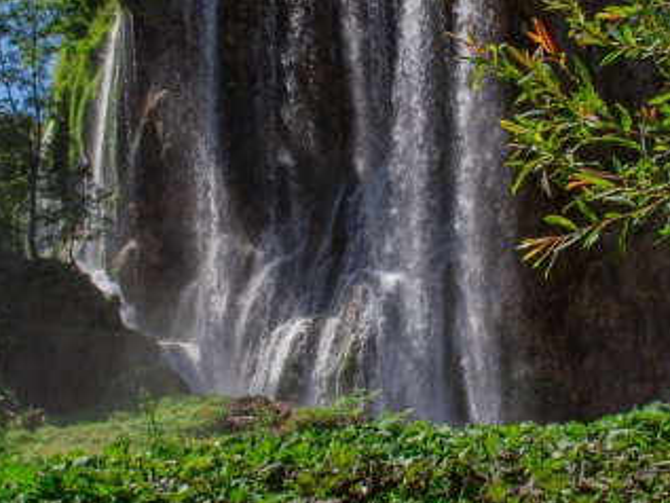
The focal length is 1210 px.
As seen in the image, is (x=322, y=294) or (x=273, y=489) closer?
(x=273, y=489)

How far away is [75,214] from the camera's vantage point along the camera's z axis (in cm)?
2675

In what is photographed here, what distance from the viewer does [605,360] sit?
20.5m

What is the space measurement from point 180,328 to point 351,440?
19.9 meters

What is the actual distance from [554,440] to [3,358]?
59.5 ft

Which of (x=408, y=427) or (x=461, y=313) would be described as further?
(x=461, y=313)

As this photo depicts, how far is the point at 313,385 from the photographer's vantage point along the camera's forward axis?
21.1 meters

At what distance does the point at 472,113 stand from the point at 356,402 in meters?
6.32

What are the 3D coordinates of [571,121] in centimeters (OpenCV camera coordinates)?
(58, -32, 296)

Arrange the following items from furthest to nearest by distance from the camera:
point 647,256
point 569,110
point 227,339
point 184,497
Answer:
point 227,339 > point 647,256 > point 184,497 > point 569,110

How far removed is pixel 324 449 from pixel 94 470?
1266 millimetres

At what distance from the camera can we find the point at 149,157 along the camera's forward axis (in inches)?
1117

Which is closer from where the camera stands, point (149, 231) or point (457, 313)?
point (457, 313)

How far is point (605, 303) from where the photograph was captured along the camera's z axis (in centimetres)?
2057

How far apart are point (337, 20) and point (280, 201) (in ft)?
12.9

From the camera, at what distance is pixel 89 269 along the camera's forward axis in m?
31.0

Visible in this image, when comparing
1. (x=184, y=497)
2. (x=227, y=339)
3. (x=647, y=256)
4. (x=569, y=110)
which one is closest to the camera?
(x=569, y=110)

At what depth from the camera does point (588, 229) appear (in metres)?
2.85

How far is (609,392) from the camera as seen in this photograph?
66.8 ft

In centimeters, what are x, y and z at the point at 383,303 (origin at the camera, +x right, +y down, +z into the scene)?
(84, 88, 2097)

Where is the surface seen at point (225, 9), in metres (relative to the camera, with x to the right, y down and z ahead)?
(-2.36, -5.20, 25.82)

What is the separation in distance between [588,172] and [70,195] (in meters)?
25.2

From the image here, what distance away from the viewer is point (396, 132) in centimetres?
2164
